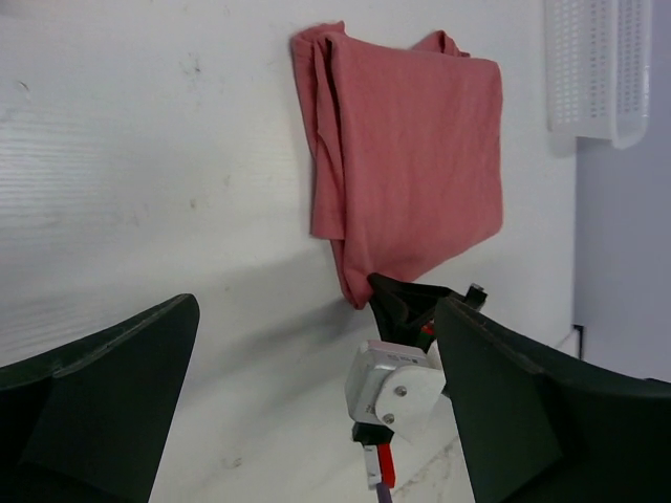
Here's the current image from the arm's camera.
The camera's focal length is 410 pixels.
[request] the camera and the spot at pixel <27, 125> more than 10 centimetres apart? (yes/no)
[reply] yes
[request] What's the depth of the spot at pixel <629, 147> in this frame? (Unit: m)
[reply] 0.795 metres
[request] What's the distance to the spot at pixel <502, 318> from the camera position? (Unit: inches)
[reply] 24.2 inches
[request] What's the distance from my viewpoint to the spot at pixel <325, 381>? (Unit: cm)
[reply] 35.8 centimetres
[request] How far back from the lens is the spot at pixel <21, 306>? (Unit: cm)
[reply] 20.3 centimetres
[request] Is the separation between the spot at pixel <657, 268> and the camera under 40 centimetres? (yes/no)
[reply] no
